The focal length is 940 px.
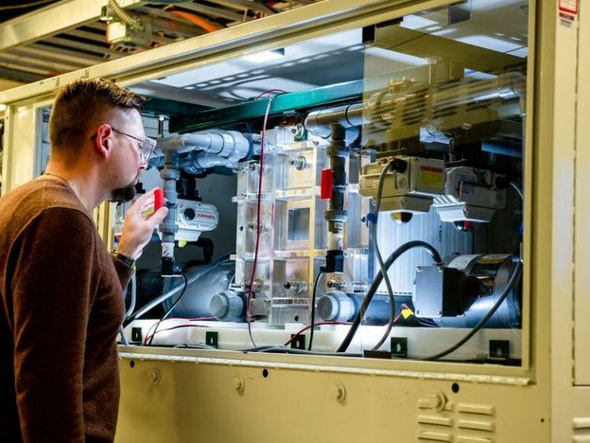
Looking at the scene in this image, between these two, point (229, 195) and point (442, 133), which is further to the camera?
point (229, 195)

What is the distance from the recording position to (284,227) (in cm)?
312

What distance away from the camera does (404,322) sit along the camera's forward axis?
252 centimetres

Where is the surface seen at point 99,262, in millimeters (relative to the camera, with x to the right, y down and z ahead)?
(-454, 96, 2182)

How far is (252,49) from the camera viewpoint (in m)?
2.73

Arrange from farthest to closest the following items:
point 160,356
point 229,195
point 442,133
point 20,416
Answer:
point 229,195
point 160,356
point 442,133
point 20,416

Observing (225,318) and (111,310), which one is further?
(225,318)

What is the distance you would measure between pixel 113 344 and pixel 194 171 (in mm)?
1224

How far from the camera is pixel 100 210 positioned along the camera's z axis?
333 centimetres

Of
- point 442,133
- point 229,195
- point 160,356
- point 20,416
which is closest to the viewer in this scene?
point 20,416

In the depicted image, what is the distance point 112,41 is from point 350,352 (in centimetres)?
160

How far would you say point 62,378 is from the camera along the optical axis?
201 centimetres

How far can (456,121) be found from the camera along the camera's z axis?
2.40m

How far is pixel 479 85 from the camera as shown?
2338 mm

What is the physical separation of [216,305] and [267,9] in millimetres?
1143

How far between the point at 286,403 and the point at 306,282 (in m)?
0.66

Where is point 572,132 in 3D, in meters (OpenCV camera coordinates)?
(0.58, -0.19, 1.94)

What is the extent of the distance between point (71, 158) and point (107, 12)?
1177 millimetres

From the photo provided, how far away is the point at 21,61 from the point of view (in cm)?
472

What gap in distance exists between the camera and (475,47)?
2396 mm

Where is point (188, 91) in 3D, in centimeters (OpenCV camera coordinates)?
(-38, -46, 334)

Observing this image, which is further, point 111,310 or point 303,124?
point 303,124

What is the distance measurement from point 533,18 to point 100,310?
3.89 ft
